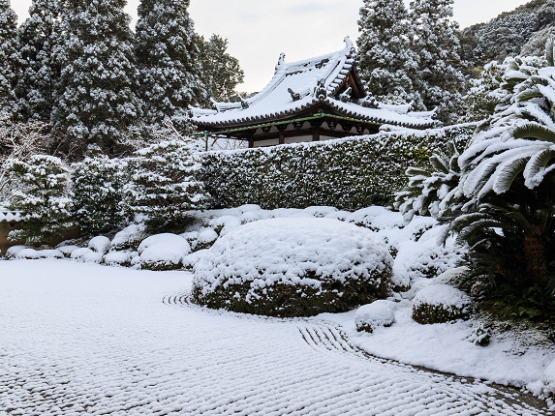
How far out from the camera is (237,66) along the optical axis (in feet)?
131

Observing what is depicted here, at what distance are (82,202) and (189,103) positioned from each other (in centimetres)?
1332

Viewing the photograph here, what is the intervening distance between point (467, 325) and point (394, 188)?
6.33 meters

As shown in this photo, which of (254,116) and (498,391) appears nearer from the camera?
(498,391)

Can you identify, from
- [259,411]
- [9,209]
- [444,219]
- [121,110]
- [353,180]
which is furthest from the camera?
[121,110]

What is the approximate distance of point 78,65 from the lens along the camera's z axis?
70.5 feet

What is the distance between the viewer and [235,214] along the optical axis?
12.5 m

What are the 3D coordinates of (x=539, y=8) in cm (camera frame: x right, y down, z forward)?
(2267, -1724, 3832)

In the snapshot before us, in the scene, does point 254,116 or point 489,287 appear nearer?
point 489,287

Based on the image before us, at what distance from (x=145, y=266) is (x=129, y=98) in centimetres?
1443

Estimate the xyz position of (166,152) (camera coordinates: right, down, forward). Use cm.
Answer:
(-336, -167, 1289)

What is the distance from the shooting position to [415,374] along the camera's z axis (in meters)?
3.73

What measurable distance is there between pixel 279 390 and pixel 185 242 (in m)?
8.53

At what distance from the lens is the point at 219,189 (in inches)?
539

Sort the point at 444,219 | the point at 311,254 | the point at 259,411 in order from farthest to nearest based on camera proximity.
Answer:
the point at 311,254, the point at 444,219, the point at 259,411

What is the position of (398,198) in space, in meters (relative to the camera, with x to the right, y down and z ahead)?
(1.67, -0.12, 5.95)

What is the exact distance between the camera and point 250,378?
3520mm

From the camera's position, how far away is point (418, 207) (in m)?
5.09

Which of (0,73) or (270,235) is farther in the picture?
(0,73)

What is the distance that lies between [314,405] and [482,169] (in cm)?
236

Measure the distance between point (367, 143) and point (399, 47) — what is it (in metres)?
14.9

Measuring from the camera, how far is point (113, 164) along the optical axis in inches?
565

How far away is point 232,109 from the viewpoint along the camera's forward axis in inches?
691
